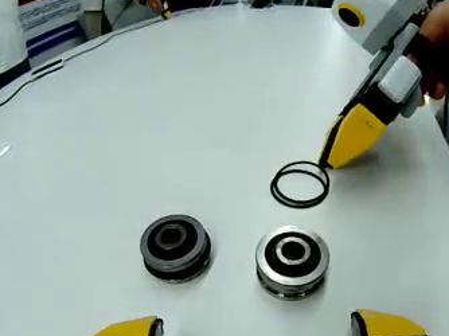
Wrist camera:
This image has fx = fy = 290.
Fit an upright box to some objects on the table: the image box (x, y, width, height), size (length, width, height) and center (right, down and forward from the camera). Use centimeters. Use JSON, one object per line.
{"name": "silver metal bearing", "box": [255, 226, 74, 74], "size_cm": [4.0, 3.8, 2.1], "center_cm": [3.7, 5.6, 15.2]}
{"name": "dark metal bearing", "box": [140, 215, 71, 67], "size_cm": [4.1, 4.0, 2.1], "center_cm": [-3.0, 5.2, 16.8]}

